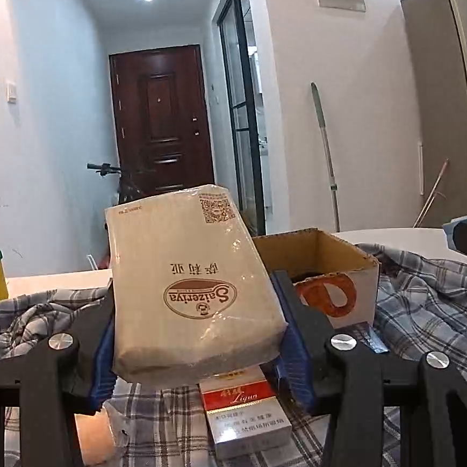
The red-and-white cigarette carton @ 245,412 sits 8 in from the camera.
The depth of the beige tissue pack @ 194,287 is 4 in.
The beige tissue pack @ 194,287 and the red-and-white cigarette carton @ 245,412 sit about 7 in from each other.
